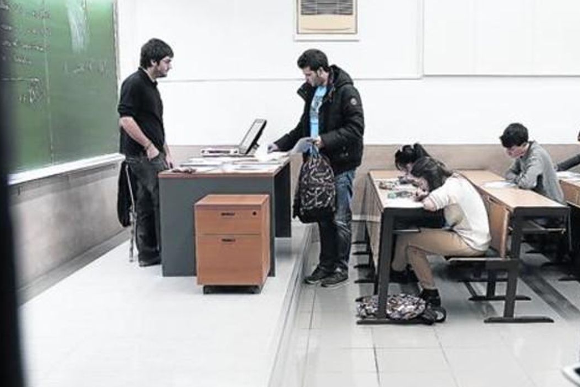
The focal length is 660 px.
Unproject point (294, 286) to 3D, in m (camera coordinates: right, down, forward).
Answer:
(0.03, 0.60, 4.25)

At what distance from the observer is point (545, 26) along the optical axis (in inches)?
236

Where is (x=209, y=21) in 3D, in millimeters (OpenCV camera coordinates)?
(-751, -1608, 6193)

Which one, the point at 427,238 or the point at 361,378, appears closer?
the point at 361,378

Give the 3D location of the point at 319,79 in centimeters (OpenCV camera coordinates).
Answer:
(20, -77, 445)

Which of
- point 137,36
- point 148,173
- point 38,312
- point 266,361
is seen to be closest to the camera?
point 266,361

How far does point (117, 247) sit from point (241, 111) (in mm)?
1803

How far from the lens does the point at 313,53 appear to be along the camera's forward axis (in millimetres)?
4367

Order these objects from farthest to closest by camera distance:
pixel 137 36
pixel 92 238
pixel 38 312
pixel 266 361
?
pixel 137 36, pixel 92 238, pixel 38 312, pixel 266 361

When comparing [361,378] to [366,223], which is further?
[366,223]

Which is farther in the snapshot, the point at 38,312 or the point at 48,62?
the point at 48,62

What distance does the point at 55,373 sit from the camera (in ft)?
9.38

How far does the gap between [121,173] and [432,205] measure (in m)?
2.19

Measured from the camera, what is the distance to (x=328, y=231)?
460 centimetres

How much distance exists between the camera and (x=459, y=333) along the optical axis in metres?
3.81

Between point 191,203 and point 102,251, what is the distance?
134 cm

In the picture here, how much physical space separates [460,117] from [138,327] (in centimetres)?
390

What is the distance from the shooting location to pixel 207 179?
4.25m

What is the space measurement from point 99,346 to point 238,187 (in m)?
1.48

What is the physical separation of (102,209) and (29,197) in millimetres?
1307

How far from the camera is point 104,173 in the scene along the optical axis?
5.55 m

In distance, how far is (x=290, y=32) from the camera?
20.1 feet

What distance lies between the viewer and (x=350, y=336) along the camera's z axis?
3.81 m
